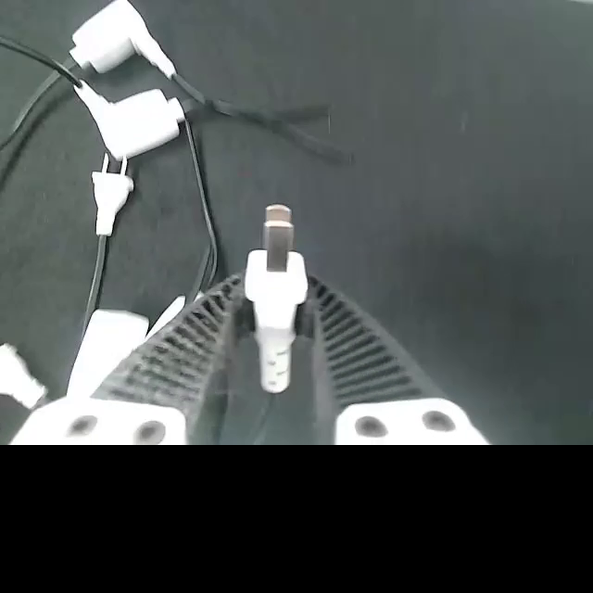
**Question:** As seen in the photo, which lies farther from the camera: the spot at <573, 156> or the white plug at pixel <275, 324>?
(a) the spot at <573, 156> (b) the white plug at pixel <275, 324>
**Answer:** (a)

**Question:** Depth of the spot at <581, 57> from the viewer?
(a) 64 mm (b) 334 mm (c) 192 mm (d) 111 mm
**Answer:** (b)

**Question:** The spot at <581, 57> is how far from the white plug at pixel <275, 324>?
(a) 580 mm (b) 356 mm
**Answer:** (b)

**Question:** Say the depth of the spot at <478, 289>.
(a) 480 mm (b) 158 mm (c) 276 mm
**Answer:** (c)

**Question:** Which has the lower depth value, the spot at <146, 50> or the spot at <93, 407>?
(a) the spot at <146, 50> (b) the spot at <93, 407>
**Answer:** (b)

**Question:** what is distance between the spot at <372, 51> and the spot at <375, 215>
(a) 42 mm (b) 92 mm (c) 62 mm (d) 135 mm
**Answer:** (d)

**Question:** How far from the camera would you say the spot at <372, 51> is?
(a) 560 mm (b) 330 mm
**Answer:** (b)

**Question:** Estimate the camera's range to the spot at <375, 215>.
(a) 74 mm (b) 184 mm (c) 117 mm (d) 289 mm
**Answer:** (d)

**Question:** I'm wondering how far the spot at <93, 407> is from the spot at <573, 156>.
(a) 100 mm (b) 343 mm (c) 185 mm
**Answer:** (b)

